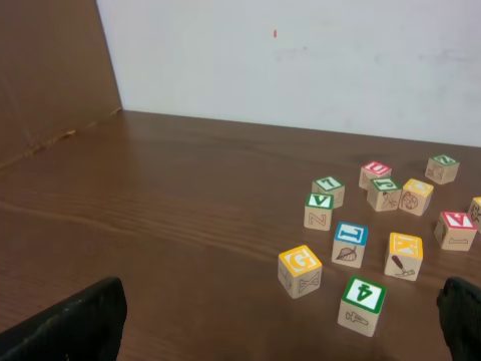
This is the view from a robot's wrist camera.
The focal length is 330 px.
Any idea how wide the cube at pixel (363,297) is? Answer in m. 0.030 m
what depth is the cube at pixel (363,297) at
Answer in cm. 25.9 cm
